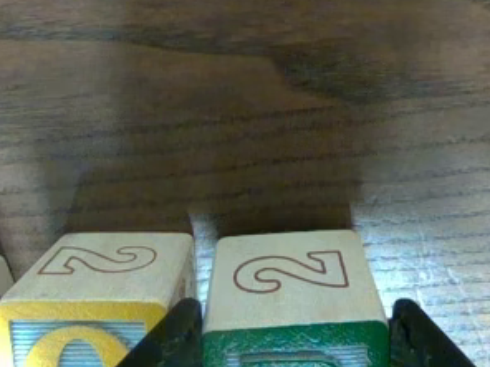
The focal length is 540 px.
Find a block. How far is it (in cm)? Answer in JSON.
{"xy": [293, 321], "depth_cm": 8.1}
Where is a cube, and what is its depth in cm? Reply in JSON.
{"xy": [103, 286], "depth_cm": 9.3}
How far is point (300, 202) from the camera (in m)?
0.12
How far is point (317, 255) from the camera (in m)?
0.10
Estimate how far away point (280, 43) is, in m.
0.11
